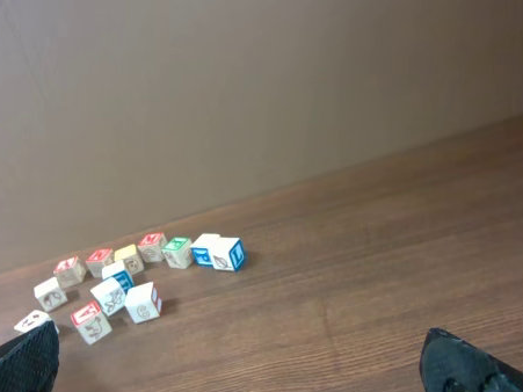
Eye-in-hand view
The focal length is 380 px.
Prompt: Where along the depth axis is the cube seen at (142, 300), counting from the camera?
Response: 408 millimeters

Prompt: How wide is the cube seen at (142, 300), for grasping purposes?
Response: 37 millimeters

